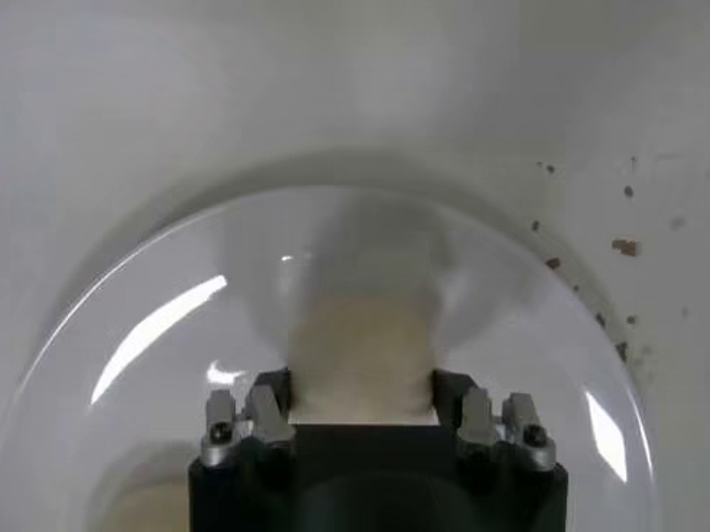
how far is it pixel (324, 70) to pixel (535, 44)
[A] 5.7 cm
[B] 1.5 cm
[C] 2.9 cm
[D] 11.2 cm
[D]

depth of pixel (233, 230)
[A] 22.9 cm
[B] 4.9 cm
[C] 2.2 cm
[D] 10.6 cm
[A]

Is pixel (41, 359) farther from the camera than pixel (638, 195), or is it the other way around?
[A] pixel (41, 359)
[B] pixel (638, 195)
[B]

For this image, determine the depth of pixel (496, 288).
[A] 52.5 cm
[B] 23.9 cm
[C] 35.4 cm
[B]

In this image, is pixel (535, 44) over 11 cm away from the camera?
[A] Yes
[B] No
[A]

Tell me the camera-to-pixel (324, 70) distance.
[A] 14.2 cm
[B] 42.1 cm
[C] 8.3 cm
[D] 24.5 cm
[D]

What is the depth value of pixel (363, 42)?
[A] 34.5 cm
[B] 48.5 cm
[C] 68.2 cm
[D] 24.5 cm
[D]

